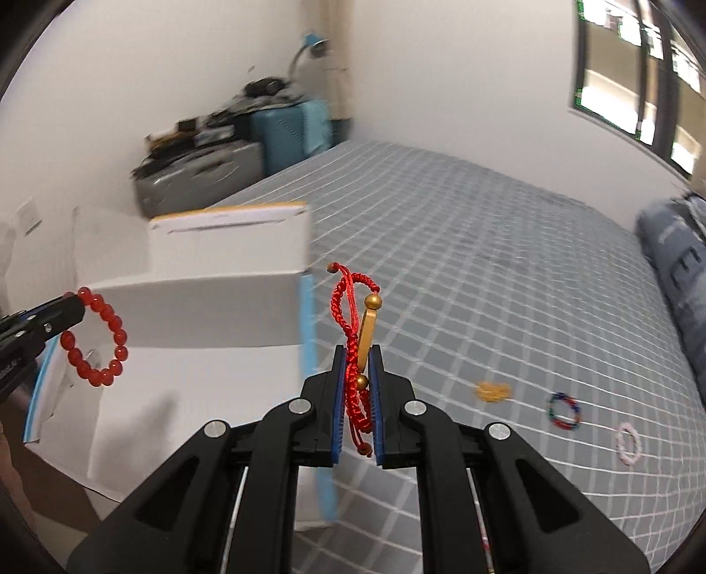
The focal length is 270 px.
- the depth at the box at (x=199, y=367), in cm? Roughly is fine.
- ~30 centimeters.
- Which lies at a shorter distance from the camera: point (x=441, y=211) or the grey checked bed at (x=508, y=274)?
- The grey checked bed at (x=508, y=274).
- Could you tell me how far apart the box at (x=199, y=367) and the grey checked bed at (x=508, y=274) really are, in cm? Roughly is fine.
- ~59 centimeters.
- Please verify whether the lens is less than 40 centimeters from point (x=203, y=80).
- No.
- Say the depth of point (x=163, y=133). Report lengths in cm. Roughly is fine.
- ~62 centimeters.
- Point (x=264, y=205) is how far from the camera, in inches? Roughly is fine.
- ~19 inches.
